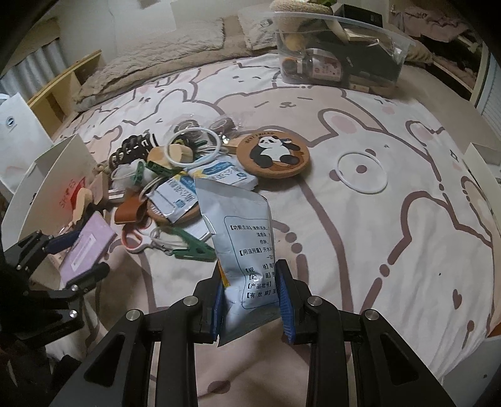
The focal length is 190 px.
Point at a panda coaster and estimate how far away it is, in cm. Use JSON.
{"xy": [268, 154], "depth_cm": 23.6}
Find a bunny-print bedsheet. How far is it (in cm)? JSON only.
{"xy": [409, 250], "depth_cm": 16.4}
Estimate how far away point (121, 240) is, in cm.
22.5
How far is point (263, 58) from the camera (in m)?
0.499
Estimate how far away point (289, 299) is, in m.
0.080
